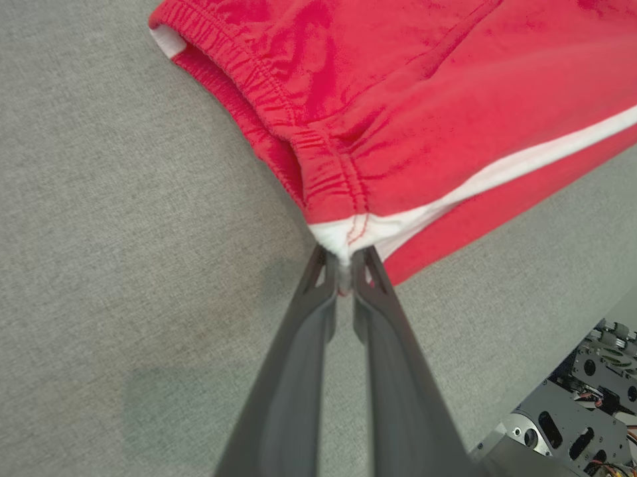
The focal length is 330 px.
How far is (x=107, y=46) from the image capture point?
0.187 metres

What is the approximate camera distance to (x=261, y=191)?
0.628 feet

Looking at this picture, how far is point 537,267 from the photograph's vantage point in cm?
23.8

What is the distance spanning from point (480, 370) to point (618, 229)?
0.192 metres

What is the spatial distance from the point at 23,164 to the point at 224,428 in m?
0.175

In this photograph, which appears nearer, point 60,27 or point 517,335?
point 60,27

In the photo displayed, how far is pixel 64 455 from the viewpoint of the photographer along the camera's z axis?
0.516 feet

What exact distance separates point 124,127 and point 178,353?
0.128 metres

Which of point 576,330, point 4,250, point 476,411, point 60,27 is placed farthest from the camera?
point 576,330

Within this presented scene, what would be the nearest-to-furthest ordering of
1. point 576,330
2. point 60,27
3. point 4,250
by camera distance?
point 4,250 → point 60,27 → point 576,330

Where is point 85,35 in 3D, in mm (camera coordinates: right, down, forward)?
(-138, -120, 186)

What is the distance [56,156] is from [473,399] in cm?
29.6

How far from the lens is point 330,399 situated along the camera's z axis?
19.1cm

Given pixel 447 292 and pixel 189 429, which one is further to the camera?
pixel 447 292

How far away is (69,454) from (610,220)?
413mm

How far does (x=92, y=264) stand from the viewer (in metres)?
0.168

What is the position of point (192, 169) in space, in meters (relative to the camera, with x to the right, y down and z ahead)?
(-0.072, -0.040, 0.185)

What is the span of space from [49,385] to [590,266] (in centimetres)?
37.6

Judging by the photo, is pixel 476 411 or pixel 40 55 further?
pixel 476 411

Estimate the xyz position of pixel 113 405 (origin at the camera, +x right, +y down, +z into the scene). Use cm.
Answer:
(-10.2, 8.4, 16.4)

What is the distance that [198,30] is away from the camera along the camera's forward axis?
0.564 ft

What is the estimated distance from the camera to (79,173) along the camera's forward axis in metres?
0.173

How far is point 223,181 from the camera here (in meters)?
0.187
